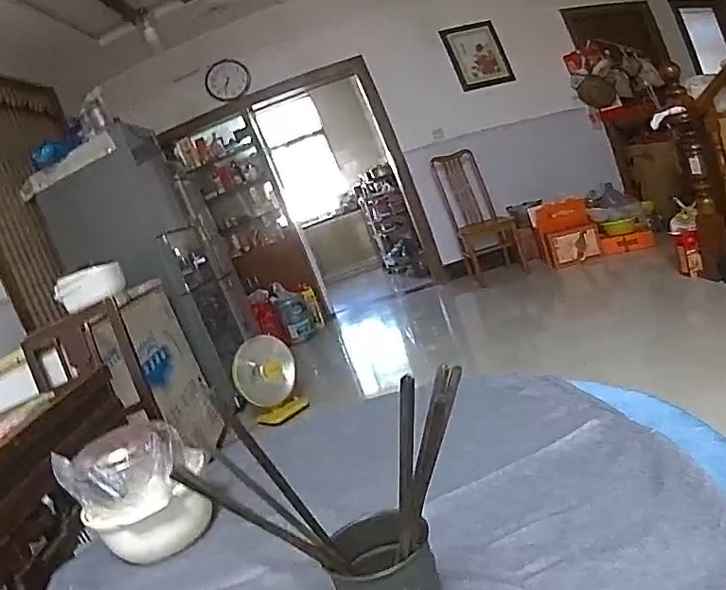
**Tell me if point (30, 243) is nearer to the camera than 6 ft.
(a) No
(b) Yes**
a

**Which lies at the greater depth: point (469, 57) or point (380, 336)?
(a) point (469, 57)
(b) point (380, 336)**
a

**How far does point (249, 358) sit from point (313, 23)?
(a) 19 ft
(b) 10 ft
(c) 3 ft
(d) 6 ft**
b

